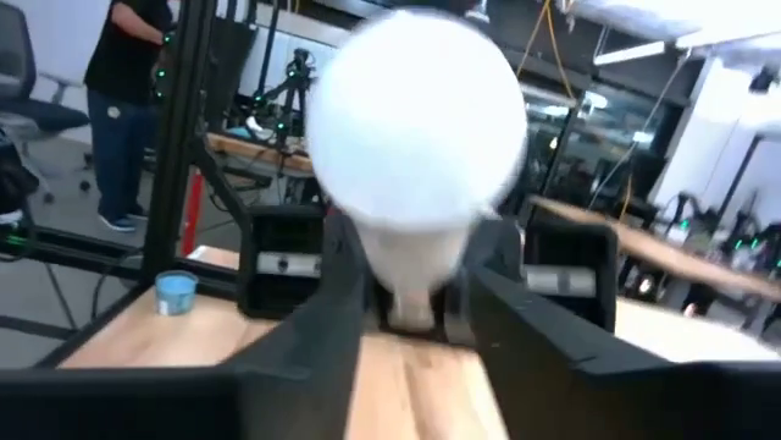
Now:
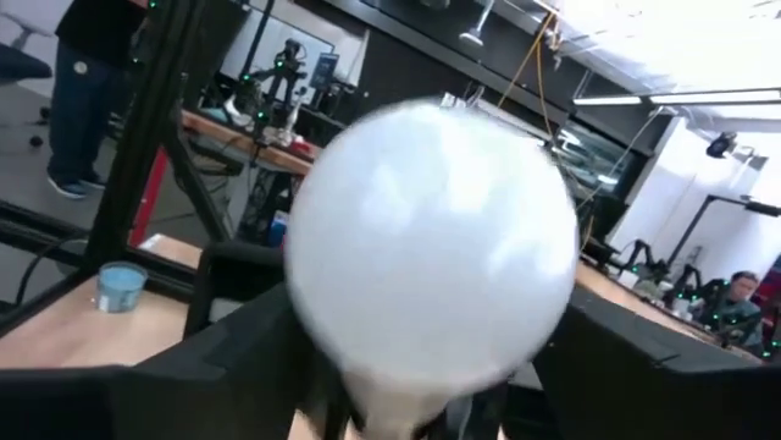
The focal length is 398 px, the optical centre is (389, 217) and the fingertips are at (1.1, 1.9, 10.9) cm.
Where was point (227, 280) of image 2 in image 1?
[269, 235]
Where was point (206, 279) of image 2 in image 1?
[250, 236]
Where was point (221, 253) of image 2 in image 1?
[260, 212]
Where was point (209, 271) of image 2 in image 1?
[251, 229]
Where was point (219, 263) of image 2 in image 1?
[258, 221]
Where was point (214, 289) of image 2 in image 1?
[257, 246]
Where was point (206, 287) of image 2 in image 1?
[251, 247]
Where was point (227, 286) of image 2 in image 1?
[270, 242]
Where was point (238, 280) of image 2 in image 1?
[280, 235]
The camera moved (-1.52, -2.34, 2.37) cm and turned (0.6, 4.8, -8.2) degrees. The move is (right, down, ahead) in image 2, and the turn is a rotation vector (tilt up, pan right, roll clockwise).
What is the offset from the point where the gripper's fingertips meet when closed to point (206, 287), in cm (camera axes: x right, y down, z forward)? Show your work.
Same point in image 1: (251, 247)
Lens distortion: small
Without the rotation = (251, 247) rotated by (-0.6, -4.8, 8.2) degrees = (209, 229)
Shift in y = 229 - 287 = -58 px
Pixels from centre = 229 - 217 = 12 px
Depth = (focal length · move down - pixels from centre · move ahead) / shift = (398 · (-2.34) - 12 · 2.37) / (-58) = (-931.32 - 28.44) / (-58) = -959.76 / (-58) = 16.5 cm
Right of the camera = (x - centre x) · depth / focal length = (206 - 389) · 16.5 / 398 = -7.6 cm
Down from the camera = (y - centre y) · depth / focal length = (287 - 217) · 16.5 / 398 = 2.9 cm
From the fingertips = (right, down, depth) - fingertips = (-7.6, 2.9, 16.5) - (1.1, 1.9, 10.9) = (-8.7, 1.0, 5.6) cm
Is that point where the fingertips would close? no
